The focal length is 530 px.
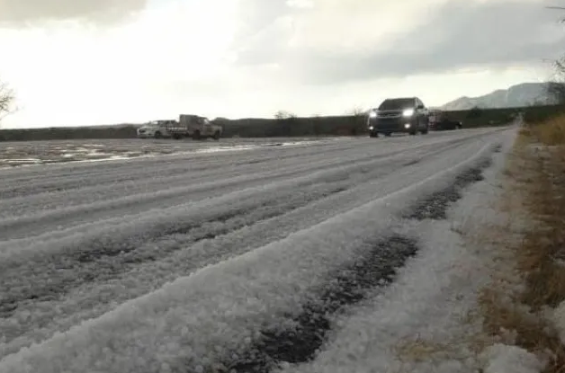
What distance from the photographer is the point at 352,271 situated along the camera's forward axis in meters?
2.13

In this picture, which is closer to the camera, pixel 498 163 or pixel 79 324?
pixel 79 324

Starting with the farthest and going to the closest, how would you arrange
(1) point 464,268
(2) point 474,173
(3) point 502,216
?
(2) point 474,173 → (3) point 502,216 → (1) point 464,268

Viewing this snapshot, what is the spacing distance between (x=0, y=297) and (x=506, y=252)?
2067mm

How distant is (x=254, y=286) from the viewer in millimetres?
1812

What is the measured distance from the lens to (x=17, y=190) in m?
4.17

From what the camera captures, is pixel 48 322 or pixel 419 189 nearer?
pixel 48 322

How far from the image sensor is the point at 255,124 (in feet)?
154

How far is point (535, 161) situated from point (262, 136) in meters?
29.2

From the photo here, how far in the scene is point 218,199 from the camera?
3.72 m

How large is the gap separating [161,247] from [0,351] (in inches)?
43.3

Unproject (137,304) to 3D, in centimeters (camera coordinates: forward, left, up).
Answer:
(155, 43, -35)

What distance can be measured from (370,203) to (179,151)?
29.2ft

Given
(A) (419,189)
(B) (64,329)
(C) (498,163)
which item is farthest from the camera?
(C) (498,163)

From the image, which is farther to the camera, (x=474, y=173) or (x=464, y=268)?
(x=474, y=173)

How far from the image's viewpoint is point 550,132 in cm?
1109

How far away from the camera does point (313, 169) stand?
6.07 metres

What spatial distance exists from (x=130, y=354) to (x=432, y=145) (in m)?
10.3

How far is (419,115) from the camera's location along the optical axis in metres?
20.1

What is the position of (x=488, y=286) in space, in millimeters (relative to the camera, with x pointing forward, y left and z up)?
(1977, -764, -370)

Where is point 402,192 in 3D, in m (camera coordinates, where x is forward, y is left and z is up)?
(3.98, -0.89, -0.05)

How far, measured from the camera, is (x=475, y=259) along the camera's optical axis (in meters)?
2.34

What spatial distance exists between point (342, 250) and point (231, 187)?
223 centimetres
